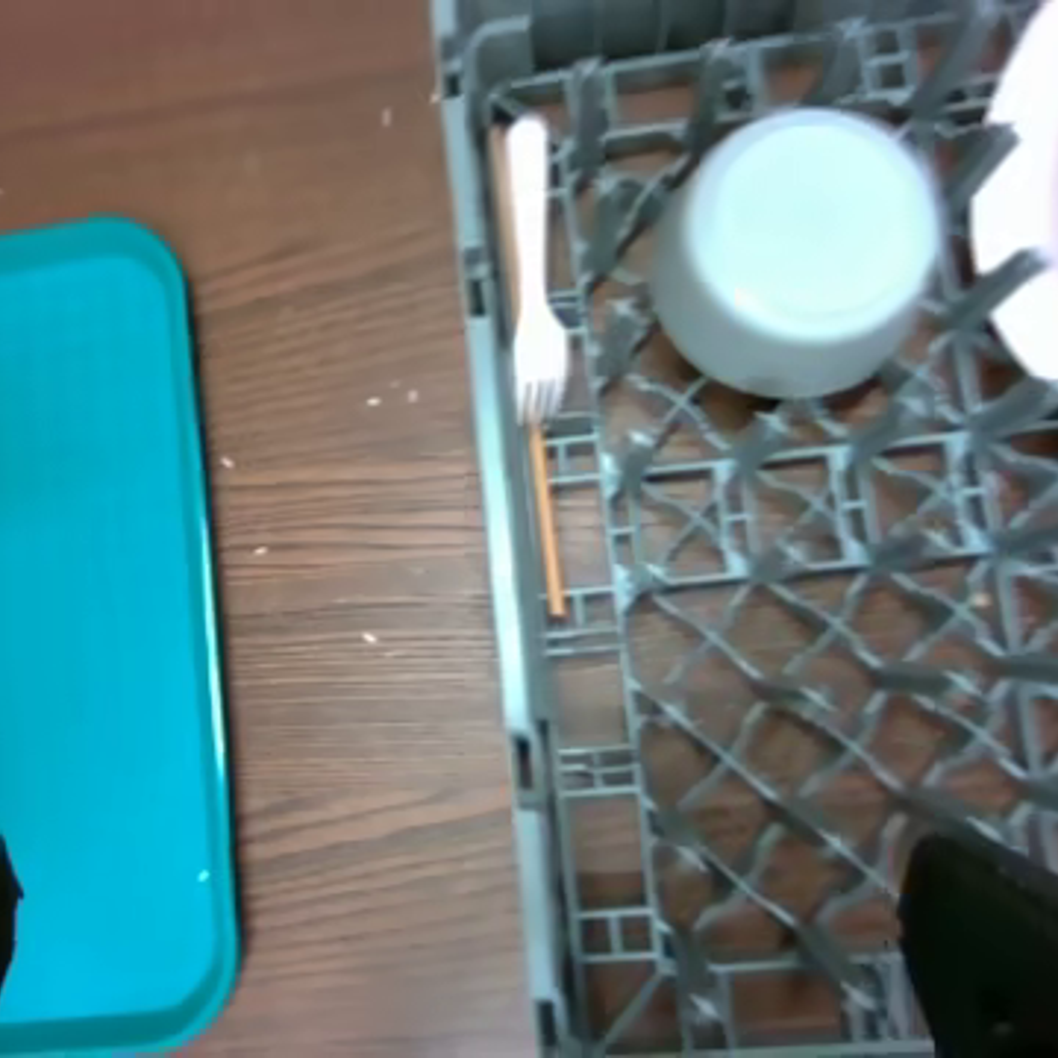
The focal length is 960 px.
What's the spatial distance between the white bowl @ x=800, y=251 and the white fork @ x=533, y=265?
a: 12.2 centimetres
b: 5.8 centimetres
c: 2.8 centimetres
a

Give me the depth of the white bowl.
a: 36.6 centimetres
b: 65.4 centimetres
a

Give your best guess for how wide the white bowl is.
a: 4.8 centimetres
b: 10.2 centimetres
b

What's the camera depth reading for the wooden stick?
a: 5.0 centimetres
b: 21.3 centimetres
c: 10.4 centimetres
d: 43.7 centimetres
d

